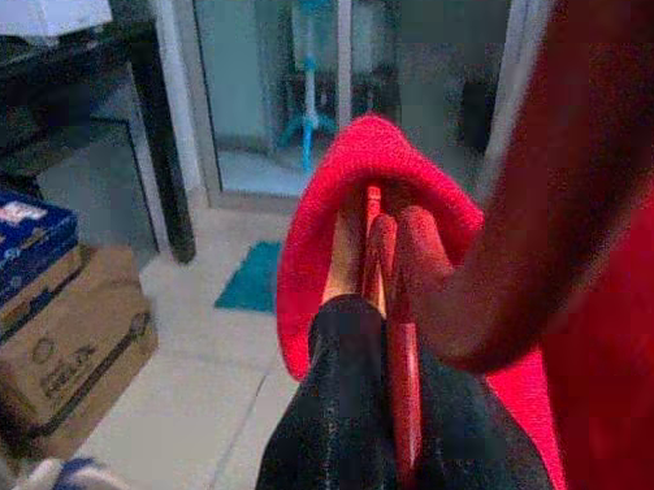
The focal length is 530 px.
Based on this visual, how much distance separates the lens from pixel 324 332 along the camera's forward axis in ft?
0.263

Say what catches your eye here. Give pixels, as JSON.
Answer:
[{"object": "hanger", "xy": [372, 226]}]

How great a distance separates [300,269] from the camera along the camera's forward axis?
0.133 meters

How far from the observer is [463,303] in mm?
60

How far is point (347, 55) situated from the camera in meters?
1.329

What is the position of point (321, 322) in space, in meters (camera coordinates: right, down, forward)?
(-0.001, 0.012, 0.084)

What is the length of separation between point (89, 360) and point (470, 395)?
3.379 ft

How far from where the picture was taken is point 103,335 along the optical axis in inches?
39.37

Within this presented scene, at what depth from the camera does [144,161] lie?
52.11 inches

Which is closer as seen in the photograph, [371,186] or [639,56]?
[639,56]

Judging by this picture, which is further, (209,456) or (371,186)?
(209,456)

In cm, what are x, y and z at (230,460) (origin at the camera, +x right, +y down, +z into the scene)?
(-17.3, 38.7, 93.6)

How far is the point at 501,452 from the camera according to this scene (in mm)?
59

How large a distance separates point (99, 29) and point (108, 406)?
73.1cm

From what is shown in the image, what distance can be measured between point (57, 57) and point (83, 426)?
0.657 meters

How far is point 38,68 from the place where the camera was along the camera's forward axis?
2.963 feet
